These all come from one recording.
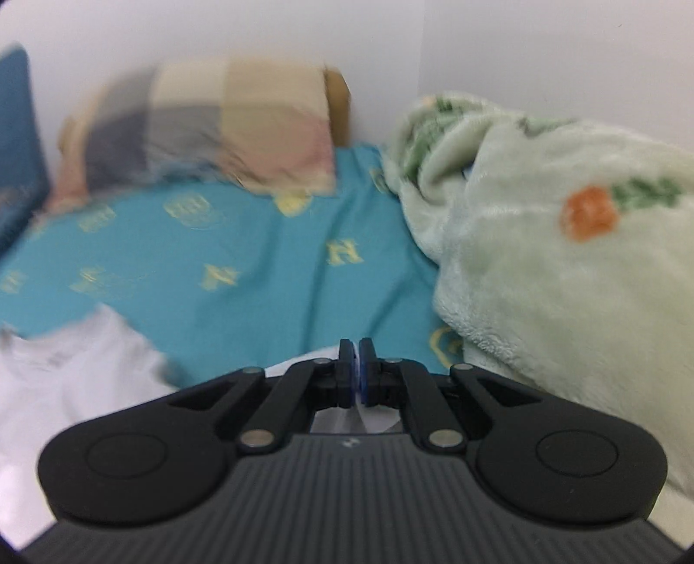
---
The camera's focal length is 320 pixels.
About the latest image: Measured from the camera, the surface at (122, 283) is 0.332 m away.
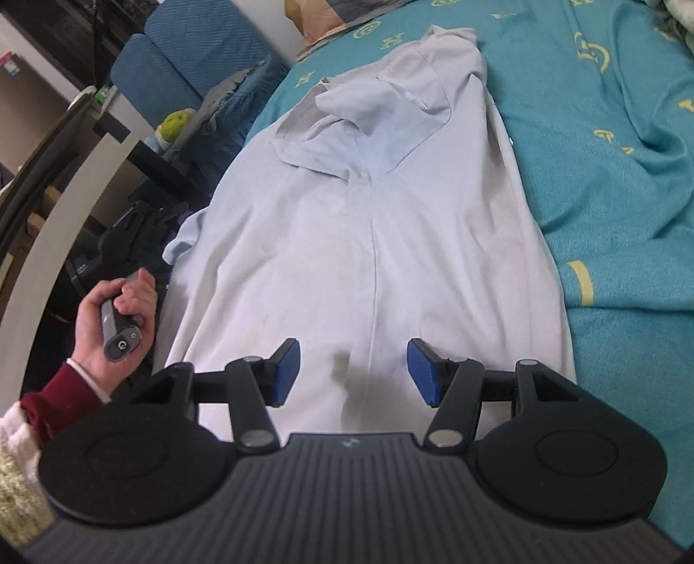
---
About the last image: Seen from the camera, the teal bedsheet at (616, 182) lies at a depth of 0.164 m.
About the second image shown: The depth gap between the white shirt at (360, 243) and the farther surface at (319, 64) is 0.387 m.
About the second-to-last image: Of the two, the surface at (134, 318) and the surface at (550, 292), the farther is the surface at (134, 318).
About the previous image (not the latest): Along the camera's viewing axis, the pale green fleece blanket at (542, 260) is 0.171 m out.
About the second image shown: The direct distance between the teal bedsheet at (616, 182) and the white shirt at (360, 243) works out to 0.199 m.
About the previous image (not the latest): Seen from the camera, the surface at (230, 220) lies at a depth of 0.472 m.
